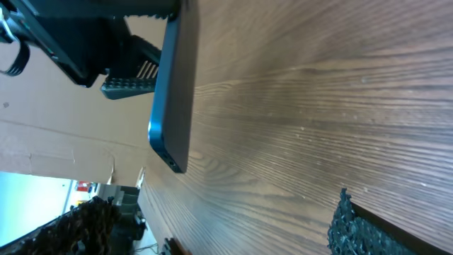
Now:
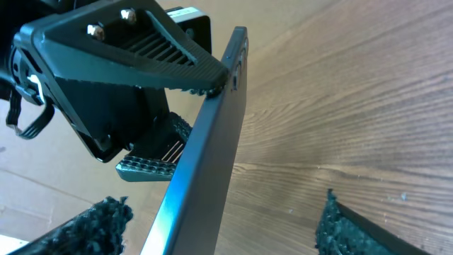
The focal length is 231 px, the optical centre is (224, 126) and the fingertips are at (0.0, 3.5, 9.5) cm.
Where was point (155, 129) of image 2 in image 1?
[123, 53]
